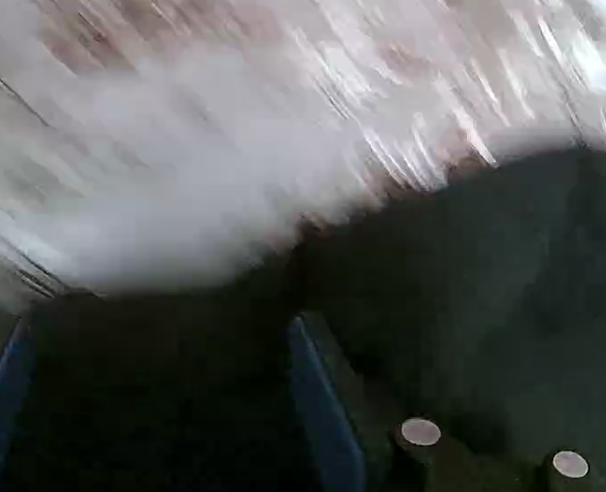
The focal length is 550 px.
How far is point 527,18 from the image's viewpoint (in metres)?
0.378

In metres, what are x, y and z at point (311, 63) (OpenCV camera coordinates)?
(0.008, -0.108, 0.315)

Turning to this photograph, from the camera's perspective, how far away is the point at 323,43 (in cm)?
33.4

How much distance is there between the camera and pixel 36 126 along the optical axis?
0.877ft

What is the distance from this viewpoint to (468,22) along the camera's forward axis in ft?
1.206

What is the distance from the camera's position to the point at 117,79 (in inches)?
11.77

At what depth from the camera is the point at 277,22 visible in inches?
13.65

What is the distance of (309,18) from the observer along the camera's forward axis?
1.156ft

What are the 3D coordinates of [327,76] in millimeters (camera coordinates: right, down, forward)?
(17, -97, 308)

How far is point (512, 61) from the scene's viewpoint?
342 millimetres

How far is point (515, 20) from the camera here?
37.3 cm

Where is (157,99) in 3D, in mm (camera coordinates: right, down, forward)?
(-79, -81, 285)
